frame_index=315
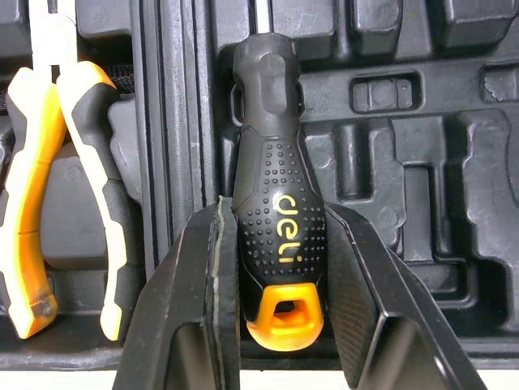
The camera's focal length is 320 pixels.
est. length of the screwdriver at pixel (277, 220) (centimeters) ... 8.5
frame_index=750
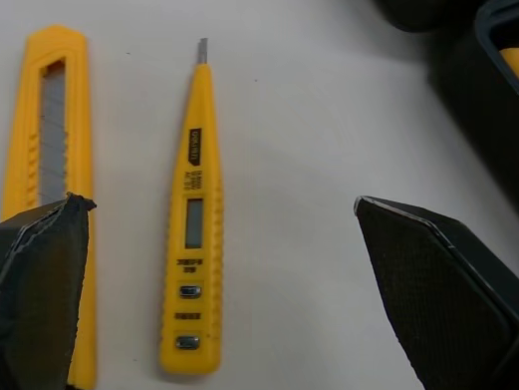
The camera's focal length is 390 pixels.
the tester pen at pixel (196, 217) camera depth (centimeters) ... 13.7
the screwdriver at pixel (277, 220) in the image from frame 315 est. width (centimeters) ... 2.3
